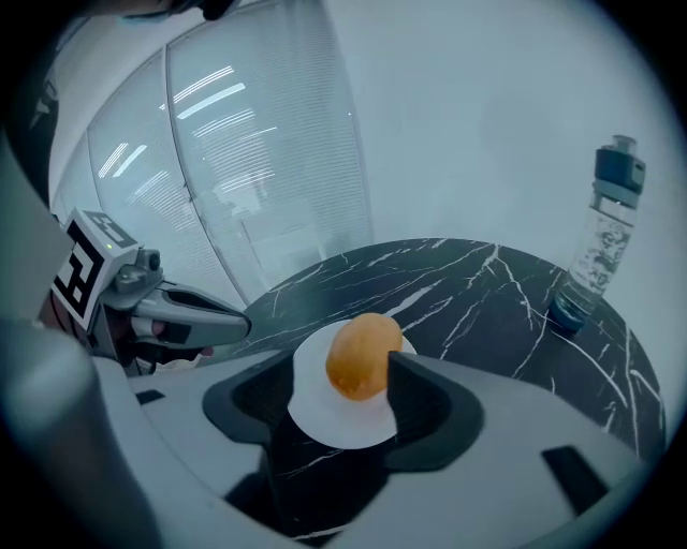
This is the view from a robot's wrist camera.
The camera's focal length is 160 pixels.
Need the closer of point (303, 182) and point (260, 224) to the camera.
Point (260, 224).
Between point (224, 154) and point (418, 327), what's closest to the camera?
Point (418, 327).
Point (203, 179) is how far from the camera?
0.735 m.
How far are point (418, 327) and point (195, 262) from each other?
1.405 m.
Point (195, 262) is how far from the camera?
0.947 m.
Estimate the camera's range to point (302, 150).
0.784 m.
